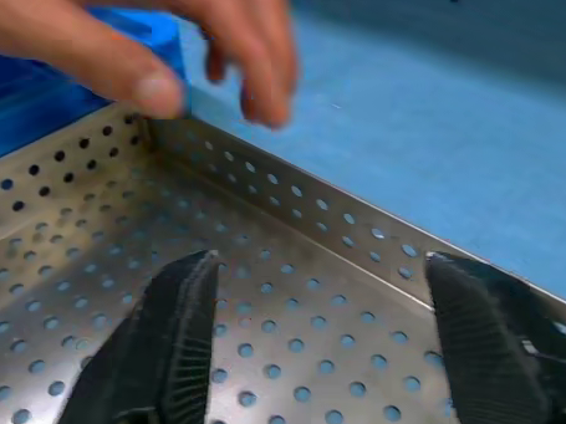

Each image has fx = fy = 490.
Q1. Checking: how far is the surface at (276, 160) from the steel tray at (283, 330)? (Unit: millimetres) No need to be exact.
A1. Approximately 81 mm.

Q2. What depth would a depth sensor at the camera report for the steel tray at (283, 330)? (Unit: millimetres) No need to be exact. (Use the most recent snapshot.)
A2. Approximately 211 mm.

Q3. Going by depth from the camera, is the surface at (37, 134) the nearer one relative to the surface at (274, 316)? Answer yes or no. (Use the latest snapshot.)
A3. No.

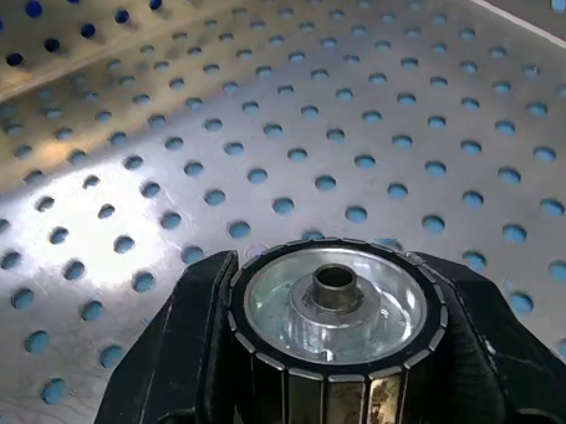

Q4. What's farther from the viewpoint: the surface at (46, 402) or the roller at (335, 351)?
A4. The surface at (46, 402).

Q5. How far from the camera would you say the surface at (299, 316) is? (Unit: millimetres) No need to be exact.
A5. Approximately 79 mm.

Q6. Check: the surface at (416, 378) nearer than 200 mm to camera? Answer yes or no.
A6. Yes.

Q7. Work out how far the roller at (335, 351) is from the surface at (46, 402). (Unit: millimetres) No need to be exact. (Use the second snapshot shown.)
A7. Approximately 80 mm.

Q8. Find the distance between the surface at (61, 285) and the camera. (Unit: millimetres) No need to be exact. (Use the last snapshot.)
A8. Approximately 138 mm.

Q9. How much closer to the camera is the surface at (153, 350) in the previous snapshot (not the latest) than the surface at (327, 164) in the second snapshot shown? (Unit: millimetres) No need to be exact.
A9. 99 mm.

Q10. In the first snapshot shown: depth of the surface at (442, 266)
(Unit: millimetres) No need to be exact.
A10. Approximately 98 mm.

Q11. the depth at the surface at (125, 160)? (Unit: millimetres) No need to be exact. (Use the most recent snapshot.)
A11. Approximately 172 mm.

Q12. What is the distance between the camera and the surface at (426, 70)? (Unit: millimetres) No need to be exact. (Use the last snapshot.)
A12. Approximately 196 mm.

